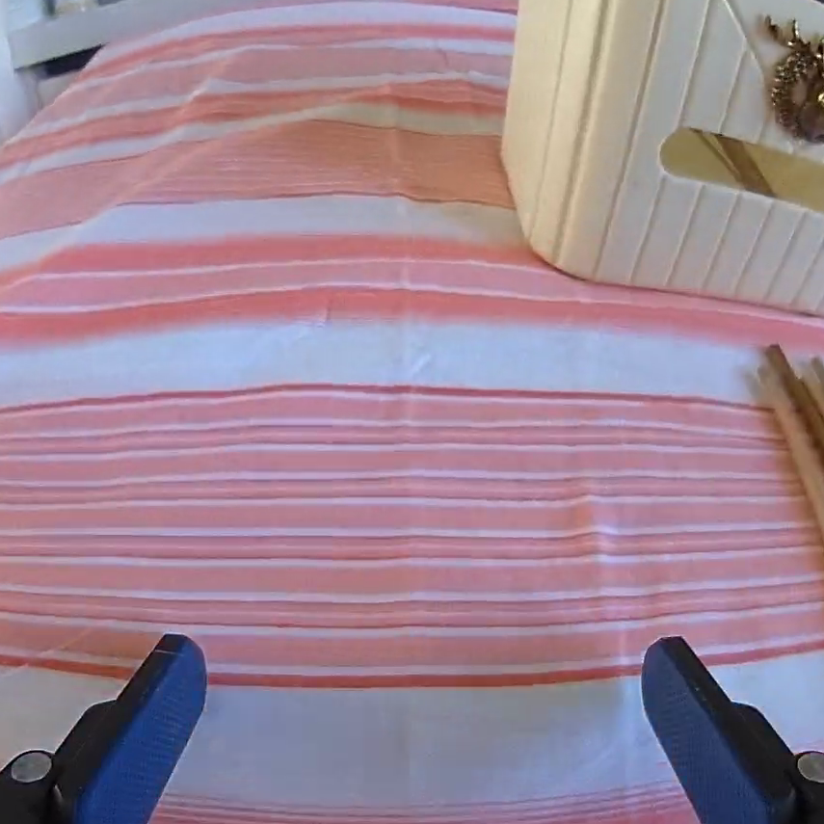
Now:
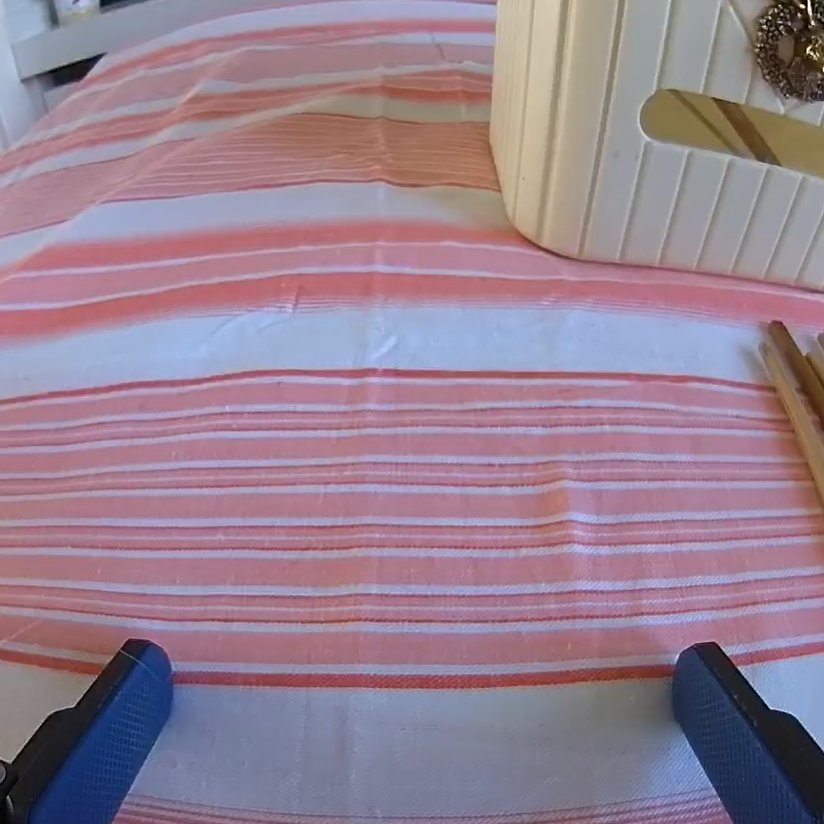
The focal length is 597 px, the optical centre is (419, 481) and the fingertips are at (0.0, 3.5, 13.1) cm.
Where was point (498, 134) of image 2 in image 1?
[514, 154]
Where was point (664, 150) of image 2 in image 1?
[679, 184]
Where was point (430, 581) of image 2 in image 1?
[469, 588]
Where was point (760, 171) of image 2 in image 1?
[766, 204]
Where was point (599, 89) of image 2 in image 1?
[625, 125]
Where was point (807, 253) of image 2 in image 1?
[803, 280]
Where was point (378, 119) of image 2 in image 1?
[391, 130]
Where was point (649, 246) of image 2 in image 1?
[658, 271]
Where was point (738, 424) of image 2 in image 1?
[740, 443]
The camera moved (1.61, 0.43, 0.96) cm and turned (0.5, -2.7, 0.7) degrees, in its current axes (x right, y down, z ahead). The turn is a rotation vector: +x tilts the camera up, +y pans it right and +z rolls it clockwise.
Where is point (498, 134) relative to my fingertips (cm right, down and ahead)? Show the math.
Match in image 1: (514, 154)
Lens distortion: noticeable, but triangulation still works here
Corrected for the turn = (514, 154) rotated by (-0.5, 2.7, -0.7) degrees = (539, 157)
Shift in x = 539 − 498 = 41 px
Pixels from centre = 539 − 419 = 120 px
Depth = (focal length × move right − pixels from centre × move ahead) ÷ shift = (597 × 1.61 − 120 × 0.96) ÷ 41 = (961.17 − 115.2) ÷ 41 = 845.97 ÷ 41 = 20.6 cm
Right of the camera ≈ 3.1 cm
Down from the camera ≈ -13.7 cm
From the fingertips = (right, down, depth) − fingertips = (3.1, -13.7, 20.6) − (0.0, 3.5, 13.1) = (3.1, -17.2, 7.5) cm
Between the fingers? no
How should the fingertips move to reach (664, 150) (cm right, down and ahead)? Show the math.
Match in image 1: (679, 184)
Lens distortion: noticeable, but triangulation still works here
Corrected for the turn = (679, 184) rotated by (-0.5, 2.7, -0.7) degrees = (708, 181)
Shift in x = 708 − 664 = 44 px
Pixels from centre = 708 − 419 = 289 px
Depth = (focal length × move right − pixels from centre × move ahead) ÷ shift = (597 × 1.61 − 289 × 0.96) ÷ 44 = (961.17 − 277.44) ÷ 44 = 683.73 ÷ 44 = 15.5 cm
Right of the camera ≈ 7.7 cm
Down from the camera ≈ -10.4 cm
From the fingertips = (right, down, depth) − fingertips = (7.7, -10.4, 15.5) − (0.0, 3.5, 13.1) = (7.7, -13.9, 2.4) cm
Between the fingers? no
